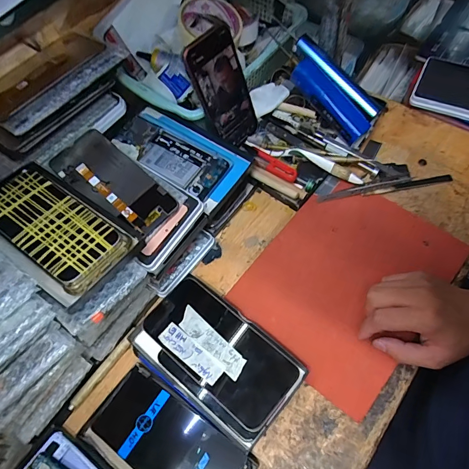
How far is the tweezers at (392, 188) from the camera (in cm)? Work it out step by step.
Edge pixels: (319, 196), (452, 177)
Actual size across the line of sight ~ 18.0 cm
Size in pixels = sqrt((452 - 319)**2 + (196 - 177)**2) = 134 px
Focal length ~ 360 px
Distance = focal length * actual size / size in pixels = 360 * 18.0 / 134 = 48.4 cm
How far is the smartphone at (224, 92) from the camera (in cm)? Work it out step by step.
Edge pixels: (203, 34), (239, 146)
Actual size across the line of sight ~ 15.6 cm
Size in pixels = sqrt((239 - 203)**2 + (146 - 34)**2) = 118 px
Distance = focal length * actual size / size in pixels = 360 * 15.6 / 118 = 47.6 cm
